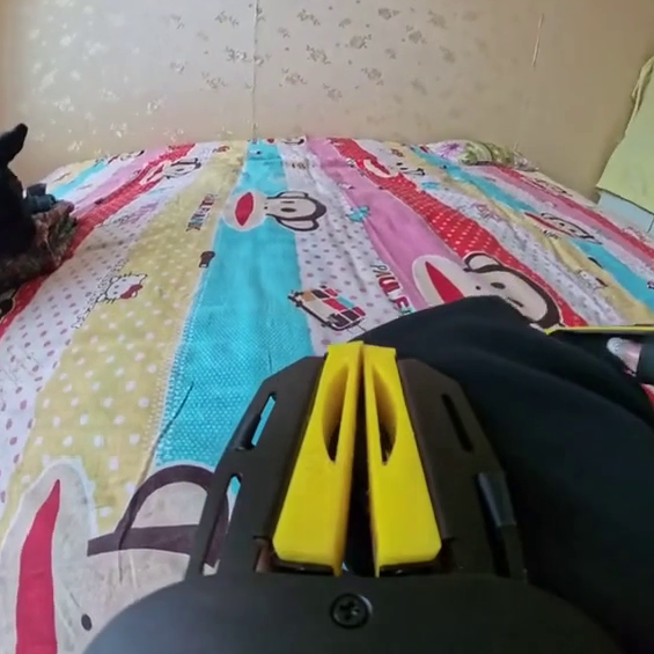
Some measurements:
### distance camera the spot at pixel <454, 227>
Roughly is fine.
That's 17 in.

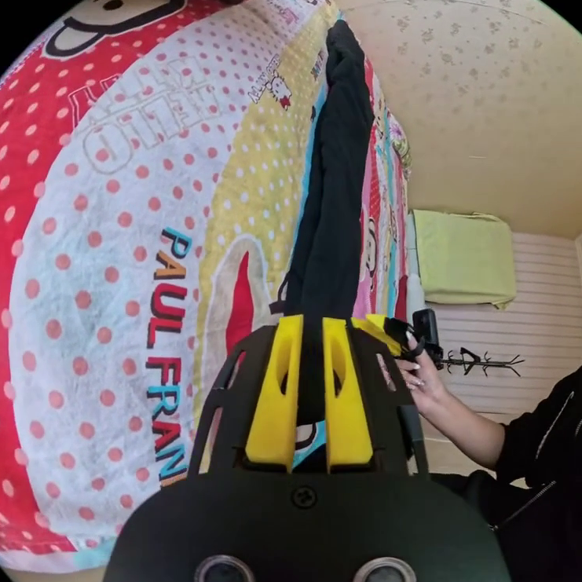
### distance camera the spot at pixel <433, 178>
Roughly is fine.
That's 50 in.

